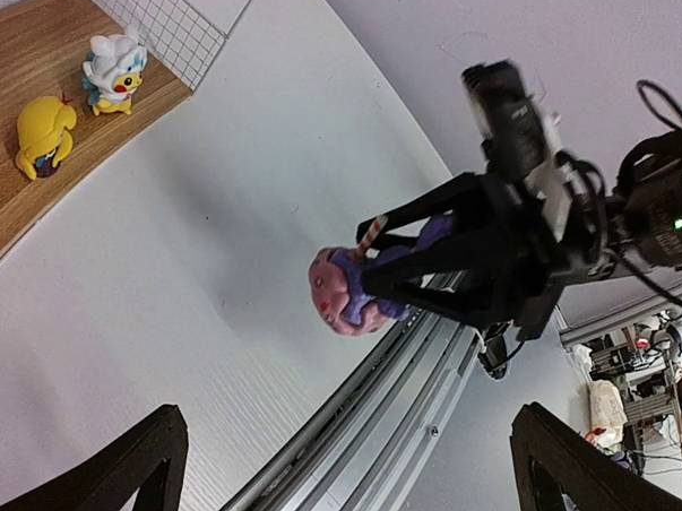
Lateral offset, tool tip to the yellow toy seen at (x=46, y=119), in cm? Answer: left 17
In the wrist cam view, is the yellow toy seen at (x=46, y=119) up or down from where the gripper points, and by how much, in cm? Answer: up 8
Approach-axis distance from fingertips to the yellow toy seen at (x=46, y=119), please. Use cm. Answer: 11
